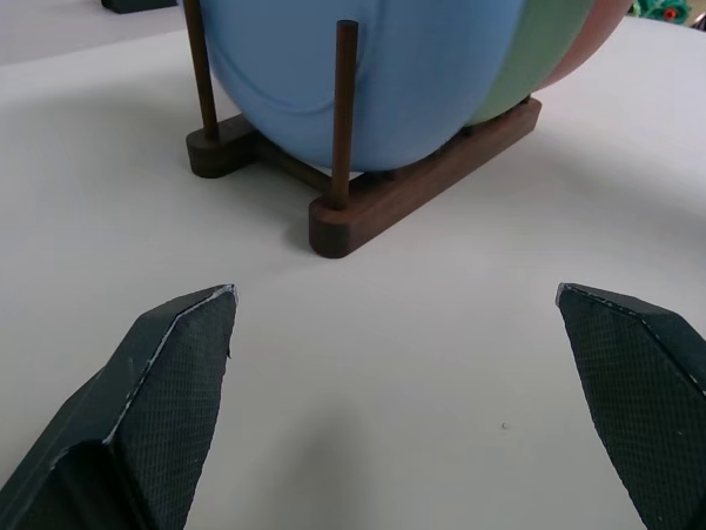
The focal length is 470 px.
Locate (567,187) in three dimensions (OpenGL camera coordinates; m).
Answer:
(0.127, 0.046, -0.272)

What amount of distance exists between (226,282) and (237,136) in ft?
0.312

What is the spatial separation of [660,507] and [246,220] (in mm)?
200

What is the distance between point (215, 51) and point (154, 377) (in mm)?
201

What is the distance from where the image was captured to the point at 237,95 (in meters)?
0.229

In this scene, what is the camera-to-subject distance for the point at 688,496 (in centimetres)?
6.3

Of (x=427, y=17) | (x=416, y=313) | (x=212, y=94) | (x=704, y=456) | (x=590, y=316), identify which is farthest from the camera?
(x=212, y=94)

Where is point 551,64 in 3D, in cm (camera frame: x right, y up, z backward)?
(9.4, 9.5, -21.5)

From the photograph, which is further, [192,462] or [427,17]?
[427,17]

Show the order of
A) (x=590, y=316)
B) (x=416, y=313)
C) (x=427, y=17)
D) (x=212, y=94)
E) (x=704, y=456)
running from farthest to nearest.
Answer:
(x=212, y=94) > (x=416, y=313) > (x=427, y=17) > (x=590, y=316) > (x=704, y=456)

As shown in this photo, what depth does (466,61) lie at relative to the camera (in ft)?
0.527

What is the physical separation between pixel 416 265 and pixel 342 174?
0.177ft

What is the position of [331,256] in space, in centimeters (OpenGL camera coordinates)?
(-1.0, 0.4, -21.2)

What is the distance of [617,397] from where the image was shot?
8.0 centimetres

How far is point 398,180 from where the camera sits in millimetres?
229

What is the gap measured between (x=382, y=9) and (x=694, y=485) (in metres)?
0.150

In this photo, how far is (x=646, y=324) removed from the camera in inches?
2.85

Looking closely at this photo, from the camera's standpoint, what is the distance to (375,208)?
214mm

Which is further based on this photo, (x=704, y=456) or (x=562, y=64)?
(x=562, y=64)

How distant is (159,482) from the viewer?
64 mm

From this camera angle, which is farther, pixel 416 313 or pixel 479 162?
pixel 479 162

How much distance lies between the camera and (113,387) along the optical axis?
0.061m
